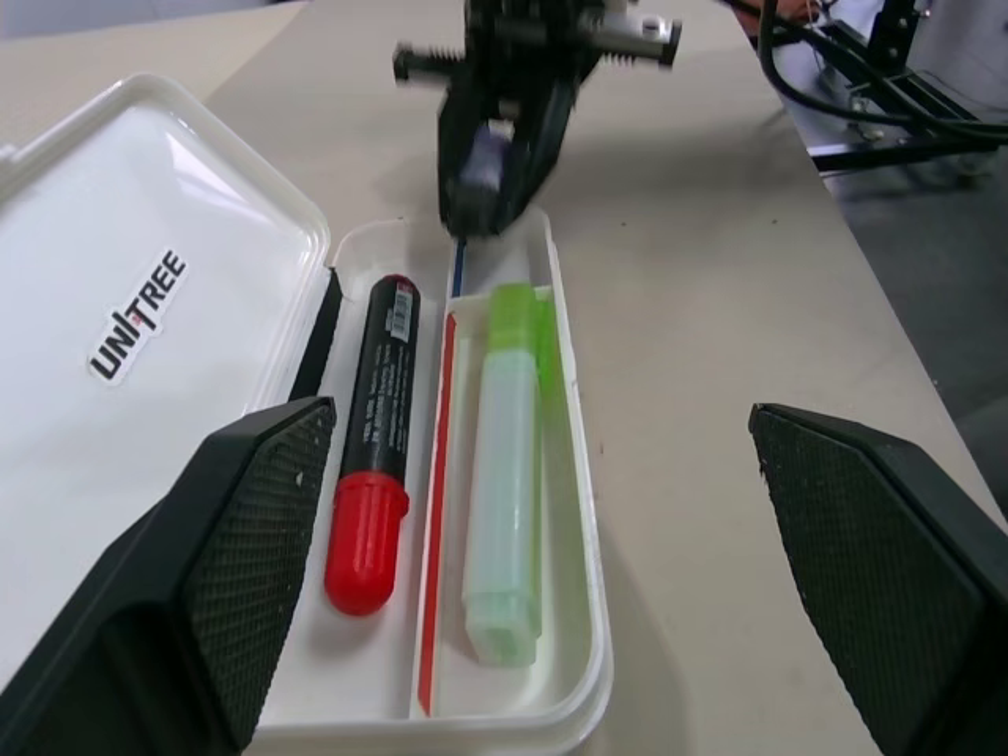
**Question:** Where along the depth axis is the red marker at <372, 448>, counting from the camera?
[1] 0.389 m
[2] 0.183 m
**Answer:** 2

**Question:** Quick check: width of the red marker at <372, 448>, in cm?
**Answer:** 1.9 cm

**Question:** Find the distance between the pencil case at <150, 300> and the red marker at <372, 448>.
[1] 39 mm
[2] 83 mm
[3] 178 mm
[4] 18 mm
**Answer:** 2

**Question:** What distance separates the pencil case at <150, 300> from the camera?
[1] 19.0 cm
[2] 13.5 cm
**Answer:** 1

